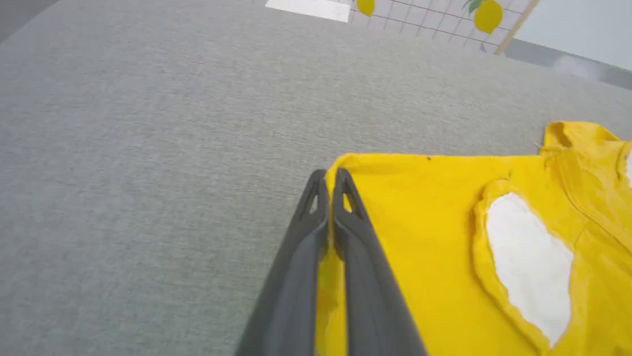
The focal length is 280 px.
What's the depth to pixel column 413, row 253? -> 172 mm
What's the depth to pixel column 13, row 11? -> 754 mm
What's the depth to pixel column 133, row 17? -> 263 mm
